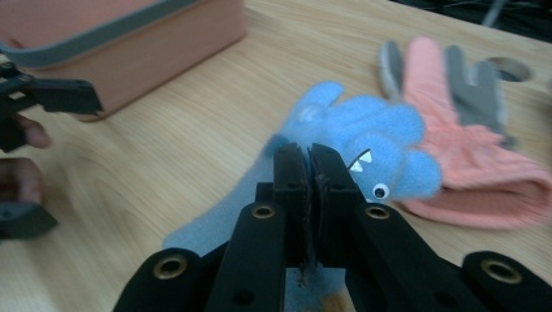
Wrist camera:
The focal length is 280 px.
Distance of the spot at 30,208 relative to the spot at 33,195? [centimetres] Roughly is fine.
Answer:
10 cm
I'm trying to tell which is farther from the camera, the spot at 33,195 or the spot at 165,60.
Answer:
the spot at 165,60
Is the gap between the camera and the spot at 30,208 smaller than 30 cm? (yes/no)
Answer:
yes
